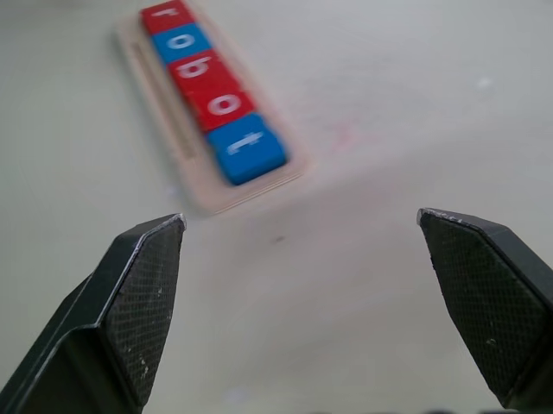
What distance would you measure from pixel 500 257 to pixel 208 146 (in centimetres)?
14.4

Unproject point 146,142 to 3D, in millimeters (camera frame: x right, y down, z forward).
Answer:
(-69, -35, 188)

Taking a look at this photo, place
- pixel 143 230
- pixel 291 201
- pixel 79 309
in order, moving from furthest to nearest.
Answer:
pixel 291 201
pixel 143 230
pixel 79 309

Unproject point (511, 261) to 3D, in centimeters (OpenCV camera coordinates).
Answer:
(4.6, 1.1, 6.5)

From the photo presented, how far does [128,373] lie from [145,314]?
0.46 inches

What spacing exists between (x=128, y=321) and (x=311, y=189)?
0.117 m

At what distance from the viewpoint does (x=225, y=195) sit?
0.164 metres

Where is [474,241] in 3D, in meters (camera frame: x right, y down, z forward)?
(0.044, 0.008, 0.074)

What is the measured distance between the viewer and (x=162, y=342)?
0.261 feet

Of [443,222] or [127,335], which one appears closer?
[127,335]

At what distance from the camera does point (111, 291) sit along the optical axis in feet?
0.199

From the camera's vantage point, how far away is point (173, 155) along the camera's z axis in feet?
0.582

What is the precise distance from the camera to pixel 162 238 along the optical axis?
81 millimetres

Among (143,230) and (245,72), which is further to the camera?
(245,72)

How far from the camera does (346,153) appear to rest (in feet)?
0.580

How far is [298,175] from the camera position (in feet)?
0.559

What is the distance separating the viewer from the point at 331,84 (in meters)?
0.202

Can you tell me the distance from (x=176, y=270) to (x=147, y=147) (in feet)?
0.370

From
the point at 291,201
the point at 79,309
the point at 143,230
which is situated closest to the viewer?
the point at 79,309

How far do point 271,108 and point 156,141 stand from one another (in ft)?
0.219

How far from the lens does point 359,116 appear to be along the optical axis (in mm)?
188

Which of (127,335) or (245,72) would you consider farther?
(245,72)

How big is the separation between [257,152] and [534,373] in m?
0.132
